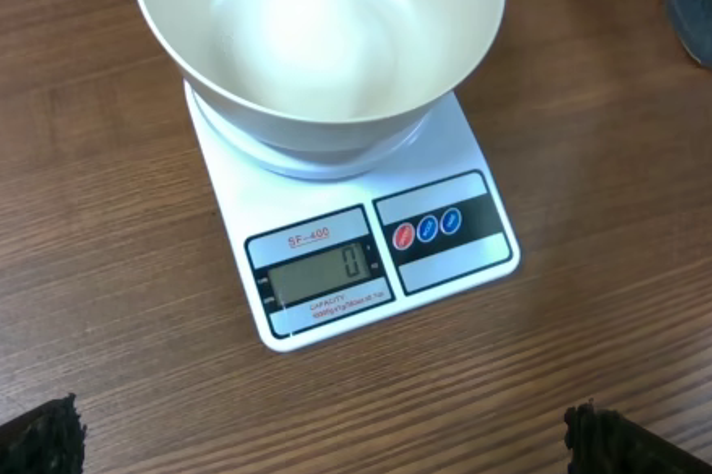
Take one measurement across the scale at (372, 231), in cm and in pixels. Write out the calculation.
Physical size ≈ 14.9 cm
Edge pixels: (226, 222), (476, 142)
Size in the image = √((476 − 226)² + (222 − 142)²) = 262 px
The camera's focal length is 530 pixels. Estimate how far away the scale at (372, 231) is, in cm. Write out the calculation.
Depth = focal length × physical size ÷ size in the image = 530 × 14.9 ÷ 262 = 30.1 cm
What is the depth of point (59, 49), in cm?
32.2
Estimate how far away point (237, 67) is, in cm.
27.9
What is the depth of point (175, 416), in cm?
27.0
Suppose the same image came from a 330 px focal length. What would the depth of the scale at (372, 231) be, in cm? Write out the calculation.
Depth = focal length × physical size ÷ size in the image = 330 × 14.9 ÷ 262 = 18.8 cm
